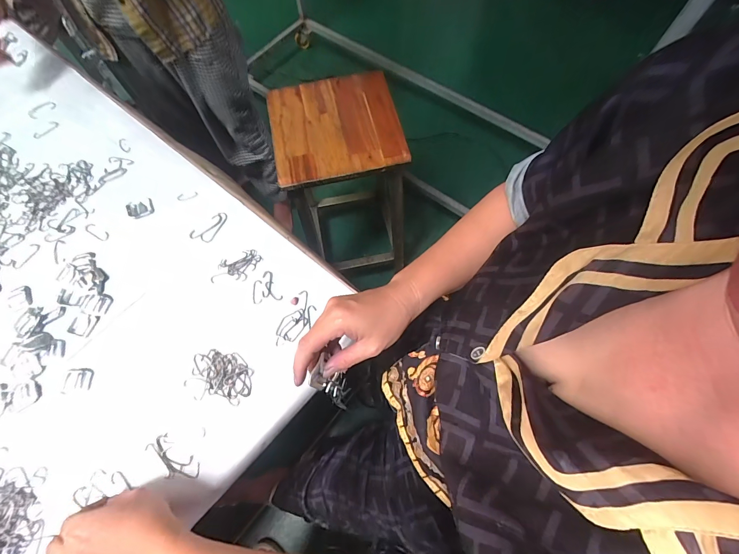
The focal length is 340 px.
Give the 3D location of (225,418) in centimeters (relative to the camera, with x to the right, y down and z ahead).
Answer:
(-17.0, 16.8, 40.8)

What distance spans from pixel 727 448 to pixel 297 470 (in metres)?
0.90

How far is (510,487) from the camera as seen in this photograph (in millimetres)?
218

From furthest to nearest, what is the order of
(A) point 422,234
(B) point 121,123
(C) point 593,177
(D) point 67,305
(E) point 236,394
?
1. (A) point 422,234
2. (B) point 121,123
3. (D) point 67,305
4. (E) point 236,394
5. (C) point 593,177

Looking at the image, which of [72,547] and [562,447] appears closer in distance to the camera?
[562,447]

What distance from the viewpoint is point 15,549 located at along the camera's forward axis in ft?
1.20

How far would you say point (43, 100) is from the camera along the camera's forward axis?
0.62 metres

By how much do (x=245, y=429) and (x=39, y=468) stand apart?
23.9 cm

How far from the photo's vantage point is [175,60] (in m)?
0.74

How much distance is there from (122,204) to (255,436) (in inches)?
16.04

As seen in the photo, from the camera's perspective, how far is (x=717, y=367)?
0.16 meters

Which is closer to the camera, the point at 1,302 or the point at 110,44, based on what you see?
the point at 1,302

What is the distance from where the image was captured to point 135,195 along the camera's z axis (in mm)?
534

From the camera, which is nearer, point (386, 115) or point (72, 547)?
point (72, 547)

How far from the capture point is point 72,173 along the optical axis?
0.56m

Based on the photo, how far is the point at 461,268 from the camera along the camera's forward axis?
1.170 feet

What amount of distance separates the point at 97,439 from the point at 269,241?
31.3 cm

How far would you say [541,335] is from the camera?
0.23 m

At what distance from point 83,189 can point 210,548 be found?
0.55 m

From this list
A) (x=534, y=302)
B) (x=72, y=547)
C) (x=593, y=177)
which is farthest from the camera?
(x=72, y=547)

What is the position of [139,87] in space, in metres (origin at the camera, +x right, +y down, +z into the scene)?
(-0.584, -0.479, 0.873)

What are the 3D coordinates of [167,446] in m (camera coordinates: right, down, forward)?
(-0.234, 0.196, 0.398)

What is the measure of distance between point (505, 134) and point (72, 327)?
157.6 cm
